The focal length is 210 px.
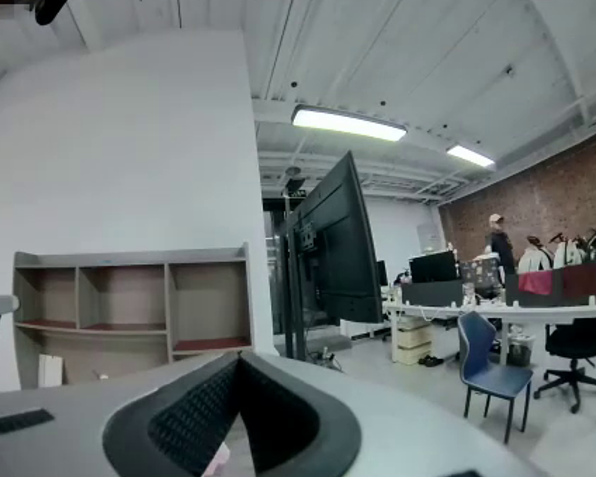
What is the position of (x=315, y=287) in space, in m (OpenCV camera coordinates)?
(0.107, 0.283, 1.236)

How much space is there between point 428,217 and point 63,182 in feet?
19.526

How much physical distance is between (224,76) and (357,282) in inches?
47.81

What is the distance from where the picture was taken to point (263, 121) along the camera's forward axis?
6.474ft

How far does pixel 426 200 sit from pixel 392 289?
3.158 meters

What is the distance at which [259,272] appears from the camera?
2.559 ft

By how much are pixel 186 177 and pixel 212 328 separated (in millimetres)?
597

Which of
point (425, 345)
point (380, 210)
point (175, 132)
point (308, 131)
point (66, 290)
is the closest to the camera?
point (66, 290)

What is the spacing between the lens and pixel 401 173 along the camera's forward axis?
11.689 ft

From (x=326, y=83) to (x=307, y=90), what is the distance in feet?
0.657

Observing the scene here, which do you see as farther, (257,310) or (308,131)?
(308,131)

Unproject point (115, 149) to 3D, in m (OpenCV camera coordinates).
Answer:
(-0.749, -0.399, 0.648)

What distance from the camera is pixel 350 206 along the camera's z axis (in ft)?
3.040

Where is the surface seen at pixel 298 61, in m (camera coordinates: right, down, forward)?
(0.089, -1.488, 1.531)

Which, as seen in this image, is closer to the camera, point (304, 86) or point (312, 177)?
point (304, 86)

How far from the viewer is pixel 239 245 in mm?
773

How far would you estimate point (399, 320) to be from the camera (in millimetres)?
2647

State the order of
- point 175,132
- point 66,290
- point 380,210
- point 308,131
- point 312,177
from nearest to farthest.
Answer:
1. point 66,290
2. point 175,132
3. point 308,131
4. point 312,177
5. point 380,210

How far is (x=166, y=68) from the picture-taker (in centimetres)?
81.9

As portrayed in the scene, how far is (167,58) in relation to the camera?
83.6 cm

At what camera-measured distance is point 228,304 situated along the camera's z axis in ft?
2.337

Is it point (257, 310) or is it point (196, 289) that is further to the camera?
point (257, 310)

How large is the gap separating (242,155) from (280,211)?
286.2cm
